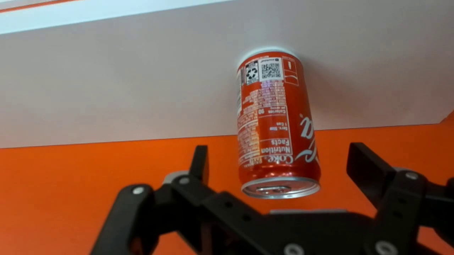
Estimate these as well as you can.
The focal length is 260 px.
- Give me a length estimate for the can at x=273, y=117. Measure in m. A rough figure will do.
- About 0.12 meters
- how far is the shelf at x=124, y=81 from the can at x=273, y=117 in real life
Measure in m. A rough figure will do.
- About 0.16 meters
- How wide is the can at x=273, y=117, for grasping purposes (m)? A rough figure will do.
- About 0.06 meters
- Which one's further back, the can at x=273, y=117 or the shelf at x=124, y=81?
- The shelf
